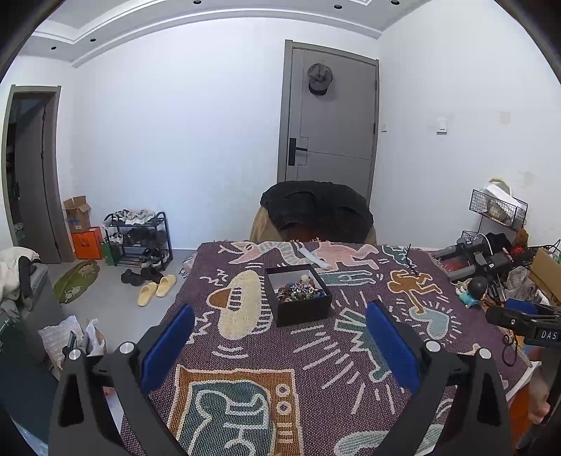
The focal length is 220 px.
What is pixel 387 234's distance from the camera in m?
1.641

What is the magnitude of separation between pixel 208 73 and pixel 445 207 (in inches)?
79.63

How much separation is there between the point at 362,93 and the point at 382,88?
201mm

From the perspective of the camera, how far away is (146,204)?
69.13 inches

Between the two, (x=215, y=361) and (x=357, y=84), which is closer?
(x=215, y=361)

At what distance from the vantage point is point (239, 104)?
1.506 metres

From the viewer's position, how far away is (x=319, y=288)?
0.427 meters

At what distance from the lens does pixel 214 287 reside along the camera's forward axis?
47.2 cm

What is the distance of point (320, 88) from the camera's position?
142.7cm

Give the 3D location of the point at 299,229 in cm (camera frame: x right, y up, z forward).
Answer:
(7.4, 4.2, 82.5)

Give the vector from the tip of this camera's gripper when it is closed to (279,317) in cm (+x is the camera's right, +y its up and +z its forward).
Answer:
(-0.1, -10.2, 23.7)

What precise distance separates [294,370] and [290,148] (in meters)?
1.717

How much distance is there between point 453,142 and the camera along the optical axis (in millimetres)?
828

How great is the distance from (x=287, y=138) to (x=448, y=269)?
1.538 m

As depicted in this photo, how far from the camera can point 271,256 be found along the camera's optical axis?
2.057 feet

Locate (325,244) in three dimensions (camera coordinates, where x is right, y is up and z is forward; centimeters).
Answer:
(14.3, -1.4, 67.5)

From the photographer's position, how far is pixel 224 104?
149.0 centimetres

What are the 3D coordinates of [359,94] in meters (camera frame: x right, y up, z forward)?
(0.710, 1.310, 1.524)

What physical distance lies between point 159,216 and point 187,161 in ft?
1.829

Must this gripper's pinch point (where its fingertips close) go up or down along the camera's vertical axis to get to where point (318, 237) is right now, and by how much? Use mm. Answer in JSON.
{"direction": "up", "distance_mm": 45}

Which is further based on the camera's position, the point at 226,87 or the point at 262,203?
the point at 226,87

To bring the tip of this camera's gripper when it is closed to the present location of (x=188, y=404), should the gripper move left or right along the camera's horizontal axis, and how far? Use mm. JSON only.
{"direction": "left", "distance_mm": 125}

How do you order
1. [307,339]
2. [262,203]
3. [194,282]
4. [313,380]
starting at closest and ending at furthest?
[313,380] → [307,339] → [194,282] → [262,203]

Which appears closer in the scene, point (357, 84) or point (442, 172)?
point (442, 172)

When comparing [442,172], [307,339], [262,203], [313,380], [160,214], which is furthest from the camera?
[160,214]

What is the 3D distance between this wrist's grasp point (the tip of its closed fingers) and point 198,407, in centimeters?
23.4

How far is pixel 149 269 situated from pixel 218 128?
134.5 centimetres
